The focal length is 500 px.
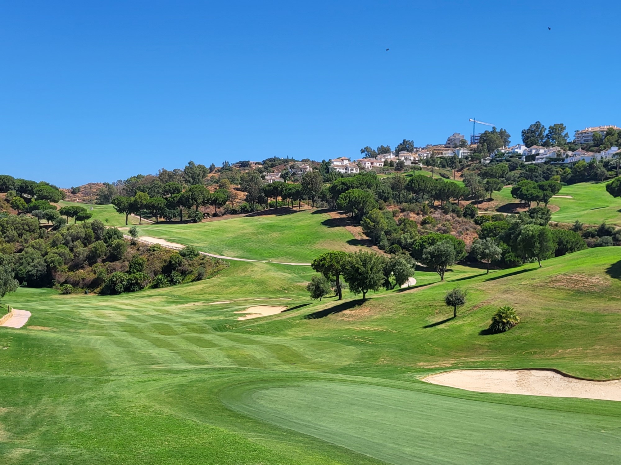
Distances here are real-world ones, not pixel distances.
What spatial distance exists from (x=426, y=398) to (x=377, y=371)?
10.8 metres

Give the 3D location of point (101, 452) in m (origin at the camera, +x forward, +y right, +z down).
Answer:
(14.97, -6.30, 6.62)

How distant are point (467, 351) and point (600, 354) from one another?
10.1 m

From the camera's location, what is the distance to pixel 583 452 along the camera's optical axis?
16.3m

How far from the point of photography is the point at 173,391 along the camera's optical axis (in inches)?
992

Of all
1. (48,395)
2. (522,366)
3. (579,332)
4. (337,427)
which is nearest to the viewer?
(337,427)

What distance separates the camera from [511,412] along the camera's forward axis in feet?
74.1

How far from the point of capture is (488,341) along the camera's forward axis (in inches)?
1681

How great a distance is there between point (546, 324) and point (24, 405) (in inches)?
1547

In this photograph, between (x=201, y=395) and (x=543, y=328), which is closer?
(x=201, y=395)

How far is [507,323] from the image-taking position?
43.9m

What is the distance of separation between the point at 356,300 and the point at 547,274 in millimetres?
23129

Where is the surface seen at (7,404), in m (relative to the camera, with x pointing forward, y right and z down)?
(21.02, -12.79, 7.27)

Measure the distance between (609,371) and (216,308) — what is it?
180 ft

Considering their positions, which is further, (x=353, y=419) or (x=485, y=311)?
(x=485, y=311)

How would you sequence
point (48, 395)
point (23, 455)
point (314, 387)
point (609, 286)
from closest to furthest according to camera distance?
1. point (23, 455)
2. point (48, 395)
3. point (314, 387)
4. point (609, 286)

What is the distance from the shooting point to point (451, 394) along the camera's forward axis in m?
27.6

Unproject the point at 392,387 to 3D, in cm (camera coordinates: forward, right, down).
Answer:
(2911, 479, 906)

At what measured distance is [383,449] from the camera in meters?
16.8

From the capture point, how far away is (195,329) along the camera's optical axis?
57.3 meters

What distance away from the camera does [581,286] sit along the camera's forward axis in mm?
50000

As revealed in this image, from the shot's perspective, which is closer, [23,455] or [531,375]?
[23,455]

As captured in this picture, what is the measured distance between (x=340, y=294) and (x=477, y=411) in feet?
171
